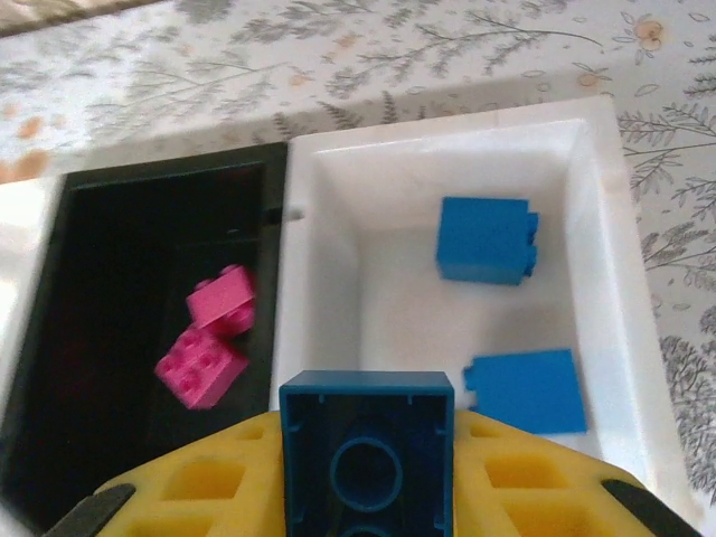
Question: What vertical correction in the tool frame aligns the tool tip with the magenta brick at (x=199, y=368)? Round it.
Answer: down 0.07 m

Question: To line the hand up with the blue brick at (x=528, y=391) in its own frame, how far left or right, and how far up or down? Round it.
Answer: right 0.06 m, down 0.04 m

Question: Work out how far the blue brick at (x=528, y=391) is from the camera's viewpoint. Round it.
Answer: approximately 0.17 m

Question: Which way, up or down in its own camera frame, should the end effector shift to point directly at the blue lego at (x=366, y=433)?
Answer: up

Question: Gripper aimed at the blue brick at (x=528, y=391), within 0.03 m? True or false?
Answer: false

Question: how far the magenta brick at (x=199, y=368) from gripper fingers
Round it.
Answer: approximately 0.15 m

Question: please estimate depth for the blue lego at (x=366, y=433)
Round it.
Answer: approximately 0.08 m

